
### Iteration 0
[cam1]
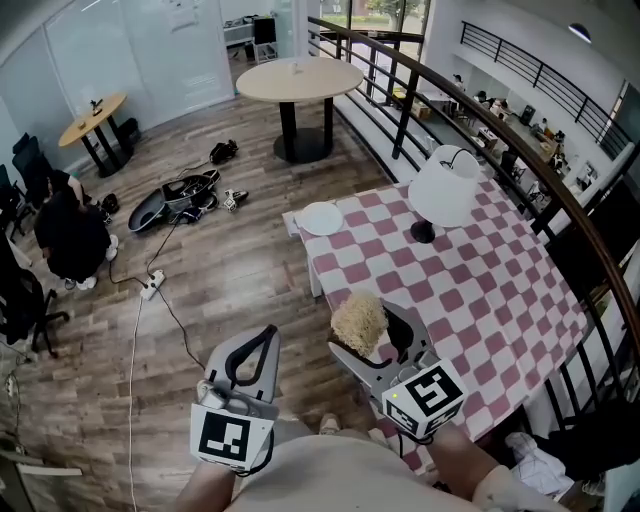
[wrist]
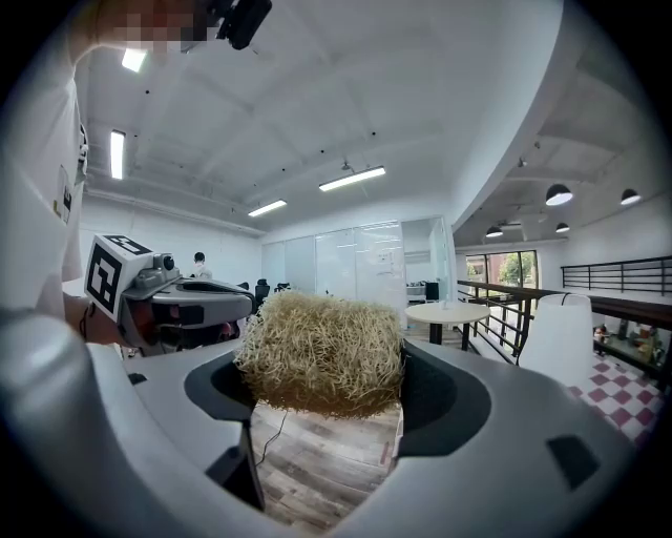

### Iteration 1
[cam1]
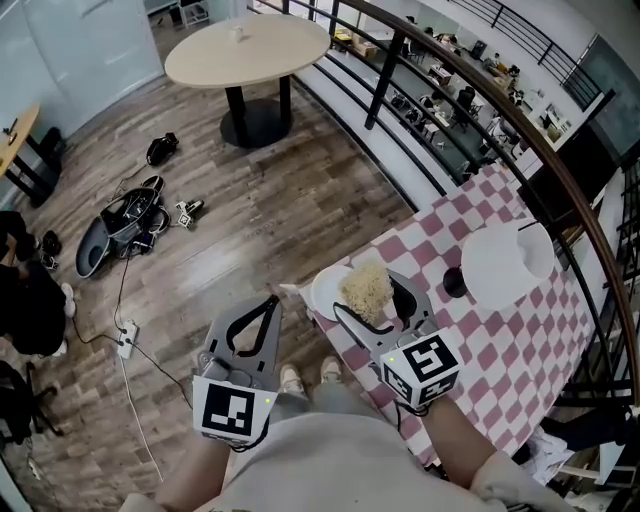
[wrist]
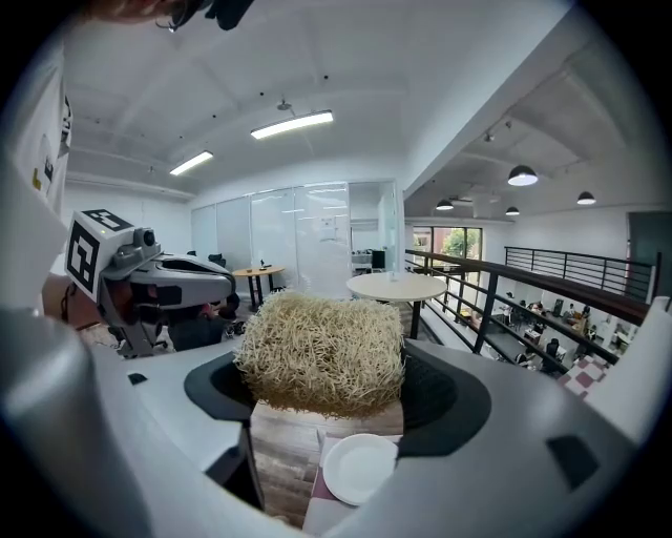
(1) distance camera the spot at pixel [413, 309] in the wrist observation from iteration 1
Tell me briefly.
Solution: Estimated at 1.47 m.
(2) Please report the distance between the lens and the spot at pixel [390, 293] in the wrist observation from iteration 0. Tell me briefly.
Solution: It's about 3.36 m away.
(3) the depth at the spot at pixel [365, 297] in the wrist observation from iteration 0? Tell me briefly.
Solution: Maybe 3.58 m.
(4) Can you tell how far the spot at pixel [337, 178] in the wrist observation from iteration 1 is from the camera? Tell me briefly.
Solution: I'd say 2.92 m.
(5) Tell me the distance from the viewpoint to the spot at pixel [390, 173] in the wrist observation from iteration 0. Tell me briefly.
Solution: About 3.28 m from the camera.
